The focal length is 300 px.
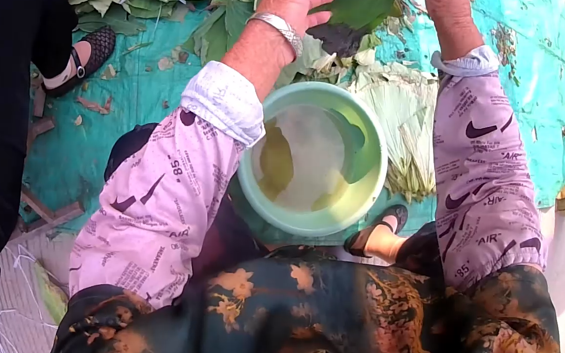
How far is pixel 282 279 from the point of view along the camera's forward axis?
265 mm

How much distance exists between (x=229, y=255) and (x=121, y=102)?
19.25 inches

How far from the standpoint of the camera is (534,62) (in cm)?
110.6

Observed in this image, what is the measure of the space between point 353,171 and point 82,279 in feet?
2.20

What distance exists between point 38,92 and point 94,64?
0.18 m

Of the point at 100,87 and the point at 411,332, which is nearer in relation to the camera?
the point at 411,332

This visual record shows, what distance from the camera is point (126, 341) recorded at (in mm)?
147

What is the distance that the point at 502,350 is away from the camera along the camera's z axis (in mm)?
133

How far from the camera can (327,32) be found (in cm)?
42.2

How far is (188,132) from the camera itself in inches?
9.79

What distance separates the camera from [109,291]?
0.621ft

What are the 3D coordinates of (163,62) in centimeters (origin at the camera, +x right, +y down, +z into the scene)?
(-29.7, -27.7, 66.6)

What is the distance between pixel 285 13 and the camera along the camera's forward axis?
0.24 m

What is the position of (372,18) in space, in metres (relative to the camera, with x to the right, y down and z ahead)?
(0.121, -0.206, 0.348)

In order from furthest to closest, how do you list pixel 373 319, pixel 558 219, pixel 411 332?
pixel 558 219 > pixel 373 319 > pixel 411 332

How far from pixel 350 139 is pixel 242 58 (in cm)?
55.5

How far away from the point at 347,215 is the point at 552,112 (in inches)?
58.22

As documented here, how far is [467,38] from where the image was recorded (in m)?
0.24

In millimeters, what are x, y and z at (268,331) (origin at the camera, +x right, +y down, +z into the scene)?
(-11, 129, 227)

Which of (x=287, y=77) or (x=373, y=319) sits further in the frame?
(x=287, y=77)

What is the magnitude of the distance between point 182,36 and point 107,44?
0.20 meters

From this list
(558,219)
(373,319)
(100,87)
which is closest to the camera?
(373,319)

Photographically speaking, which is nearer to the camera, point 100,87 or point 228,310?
point 228,310
